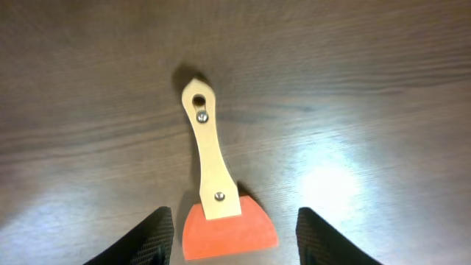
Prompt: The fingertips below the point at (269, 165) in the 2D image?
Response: Yes.

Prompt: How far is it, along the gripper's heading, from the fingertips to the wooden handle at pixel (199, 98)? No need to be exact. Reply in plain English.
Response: Approx. 11 cm.

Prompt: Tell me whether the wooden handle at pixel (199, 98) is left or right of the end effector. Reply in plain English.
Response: Going by the photo, left.

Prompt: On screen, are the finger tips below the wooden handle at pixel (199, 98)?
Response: Yes.

